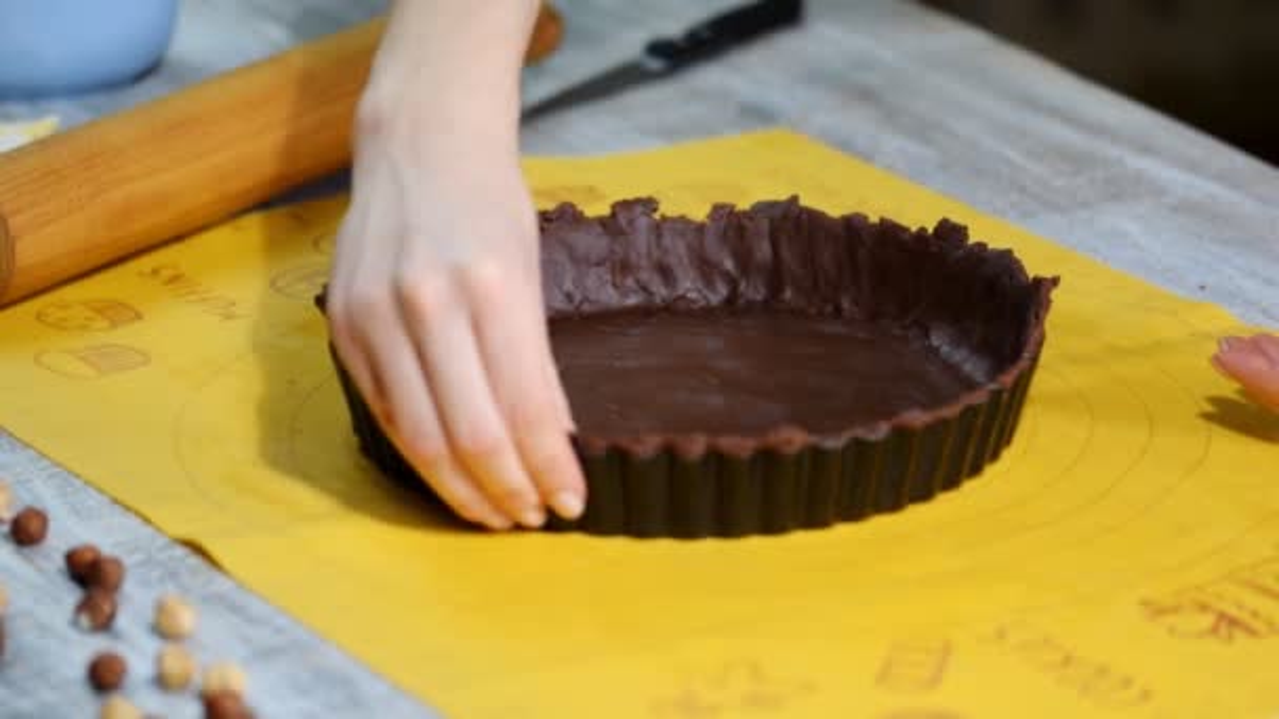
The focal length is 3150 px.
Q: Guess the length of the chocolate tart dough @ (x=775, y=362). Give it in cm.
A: 22.5
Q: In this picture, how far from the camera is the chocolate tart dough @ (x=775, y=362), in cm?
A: 101.9
